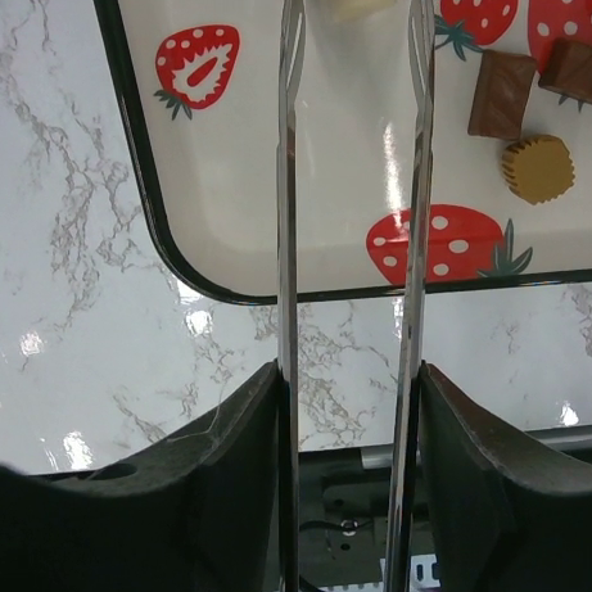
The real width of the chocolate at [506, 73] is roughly 2.2 centimetres.
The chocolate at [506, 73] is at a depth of 20.7 centimetres.
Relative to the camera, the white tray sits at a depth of 23.1 centimetres.
